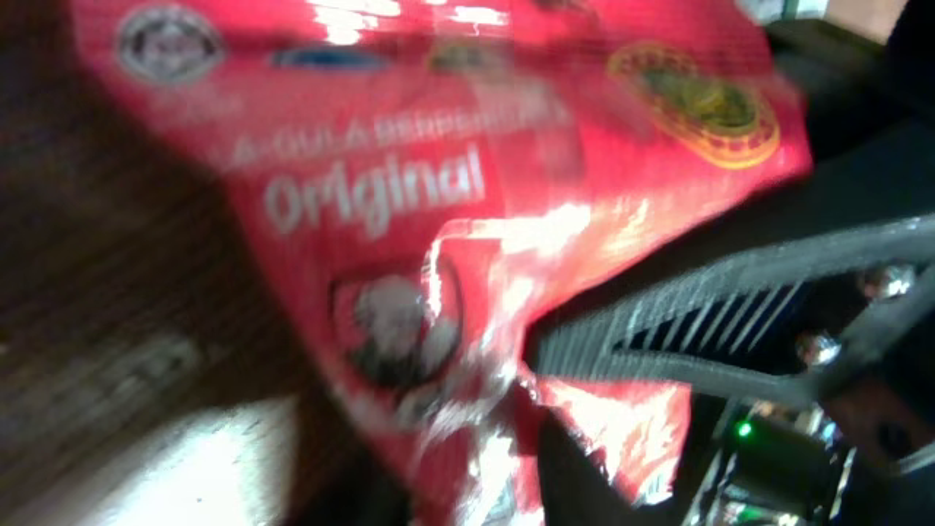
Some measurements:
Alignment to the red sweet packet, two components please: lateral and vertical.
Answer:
Left 0.0 inches / up 2.3 inches
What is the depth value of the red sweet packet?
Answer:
2.6 inches
